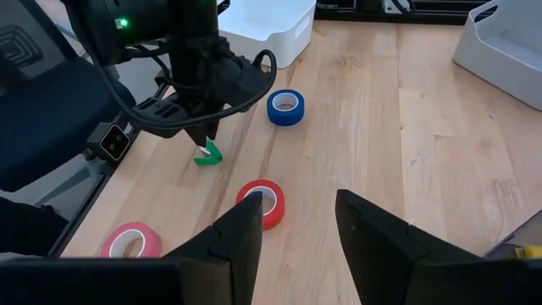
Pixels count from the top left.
Input: Measure how far the blue tape roll is from the gripper's fingertips. Give it in centimeters. A rough figure will do.
Output: 33
